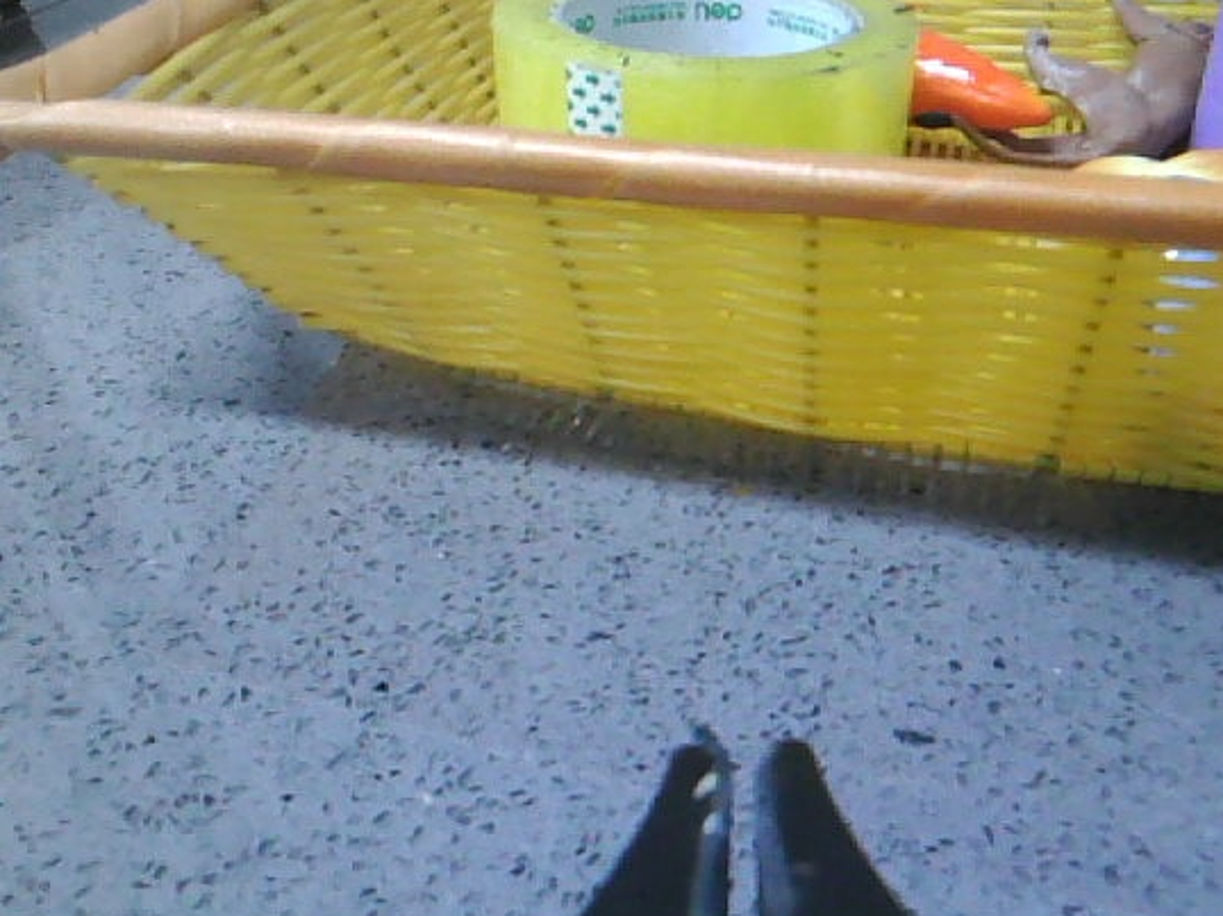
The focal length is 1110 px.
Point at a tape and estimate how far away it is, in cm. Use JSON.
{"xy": [705, 71], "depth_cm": 25.1}
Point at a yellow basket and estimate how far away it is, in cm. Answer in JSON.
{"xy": [1210, 337], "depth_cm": 17.4}
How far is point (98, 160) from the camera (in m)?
0.200
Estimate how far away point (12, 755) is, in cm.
17.2
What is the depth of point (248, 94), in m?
0.269
